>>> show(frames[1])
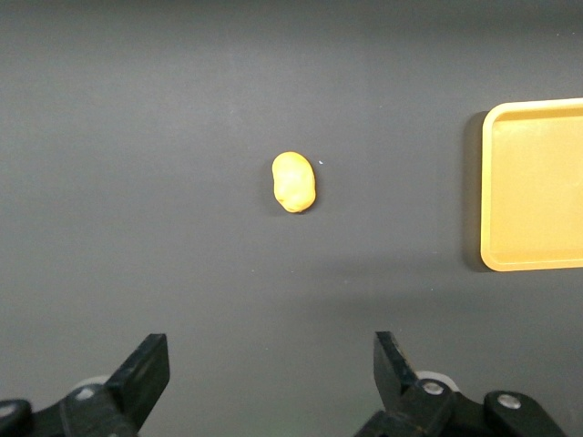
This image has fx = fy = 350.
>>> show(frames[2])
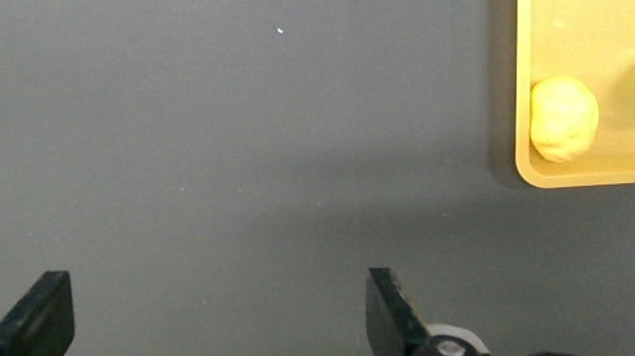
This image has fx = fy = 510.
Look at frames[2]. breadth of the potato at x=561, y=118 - 67 millimetres
